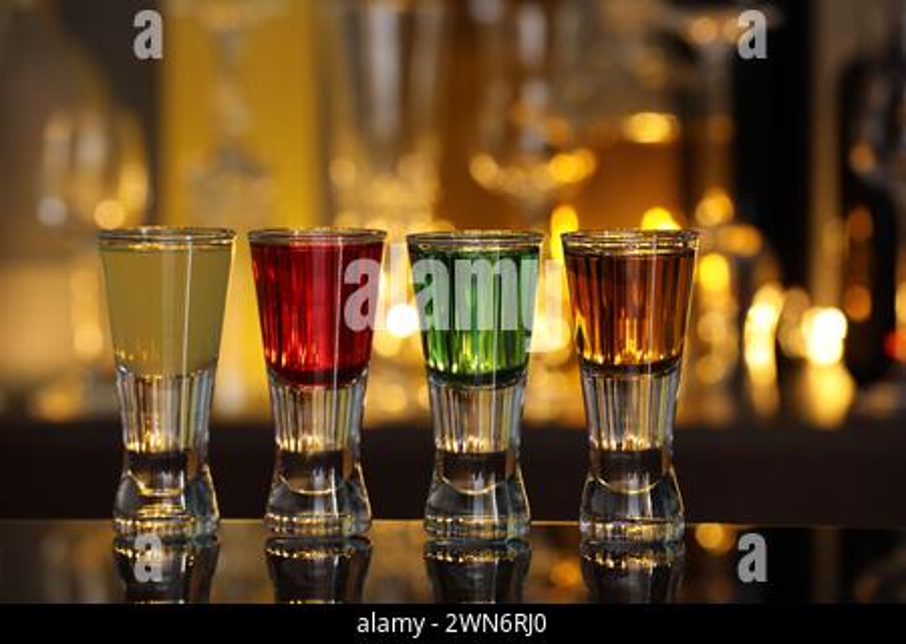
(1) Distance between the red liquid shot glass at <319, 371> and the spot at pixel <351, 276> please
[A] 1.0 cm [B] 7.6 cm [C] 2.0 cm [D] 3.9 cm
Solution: D
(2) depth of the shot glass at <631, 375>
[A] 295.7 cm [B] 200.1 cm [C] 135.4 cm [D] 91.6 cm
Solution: D
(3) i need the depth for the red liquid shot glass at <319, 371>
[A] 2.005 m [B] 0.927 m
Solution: B
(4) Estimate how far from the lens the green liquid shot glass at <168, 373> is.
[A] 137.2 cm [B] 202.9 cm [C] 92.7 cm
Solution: C
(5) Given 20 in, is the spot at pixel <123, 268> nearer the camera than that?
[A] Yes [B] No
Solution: B
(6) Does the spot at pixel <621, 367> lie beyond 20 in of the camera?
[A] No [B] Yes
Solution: B
